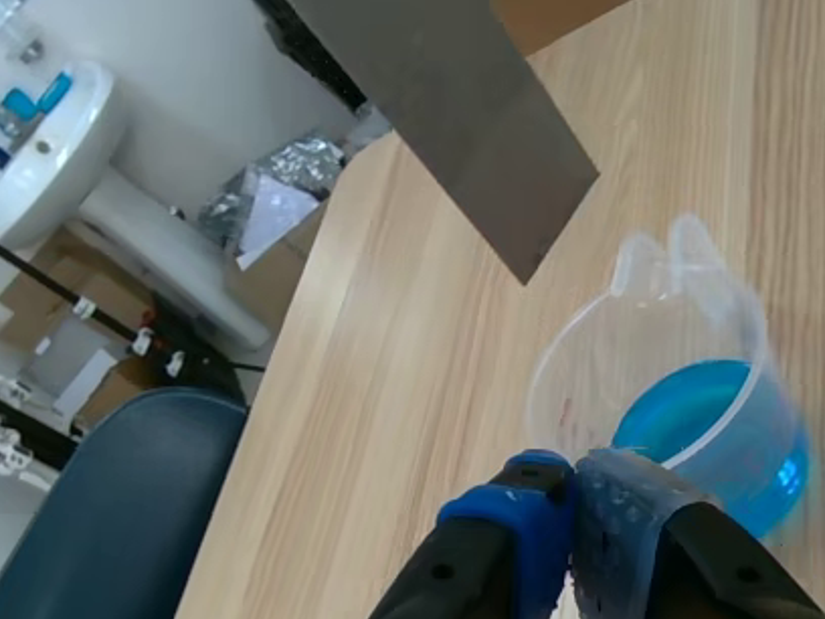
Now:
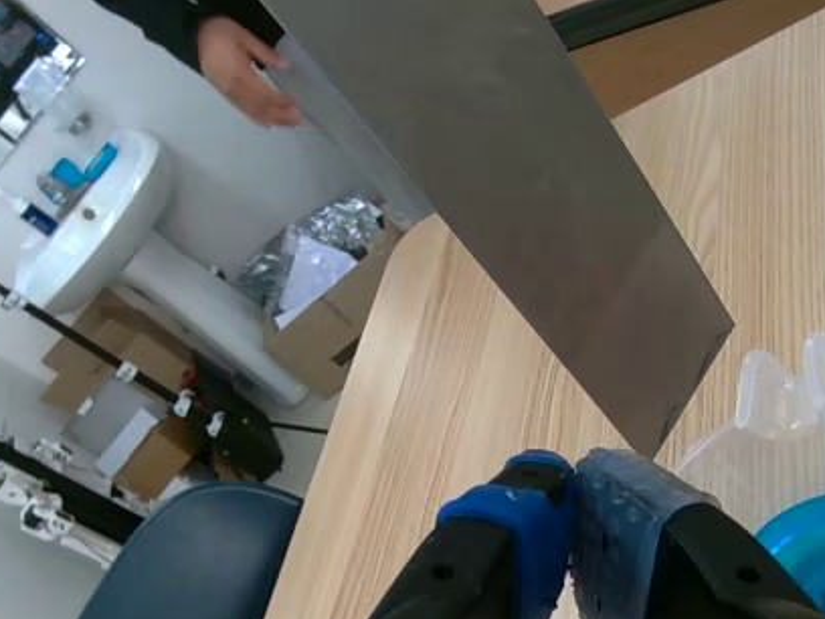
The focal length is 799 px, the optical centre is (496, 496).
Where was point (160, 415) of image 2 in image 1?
[120, 355]
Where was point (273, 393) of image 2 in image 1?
[236, 336]
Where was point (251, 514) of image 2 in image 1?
[201, 419]
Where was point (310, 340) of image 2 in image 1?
[270, 281]
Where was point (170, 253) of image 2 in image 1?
[128, 191]
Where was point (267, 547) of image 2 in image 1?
[215, 449]
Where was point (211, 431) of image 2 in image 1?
[170, 371]
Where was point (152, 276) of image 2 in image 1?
[110, 213]
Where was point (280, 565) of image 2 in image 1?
[228, 468]
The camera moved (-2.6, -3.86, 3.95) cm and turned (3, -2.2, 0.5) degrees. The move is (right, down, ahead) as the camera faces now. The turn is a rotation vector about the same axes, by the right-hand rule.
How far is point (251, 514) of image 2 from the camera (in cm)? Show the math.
In image 1: (201, 419)
Lens distortion: small
Without the rotation = (201, 419) rotated by (-3, 2.2, -0.5) degrees = (236, 464)
Parallax in y = 464 − 514 = -50 px
Pixels from centre = 464 − 496 = -32 px
Depth = (focal length × move down − pixels from centre × move ahead) ÷ parallax = (799 × (-3.86) − (-32) × 3.95) ÷ (-50) = (-3084.14 − (-126.4)) ÷ (-50) = -2957.74 ÷ (-50) = 59.2 cm
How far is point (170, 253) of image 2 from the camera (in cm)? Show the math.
In image 1: (128, 191)
Lens distortion: small
Without the rotation = (128, 191) rotated by (-3, 2.2, -0.5) degrees = (168, 246)
Parallax in y = 246 − 253 = -7 px, too small to triangulate
Depth ≈ 205.7 cm
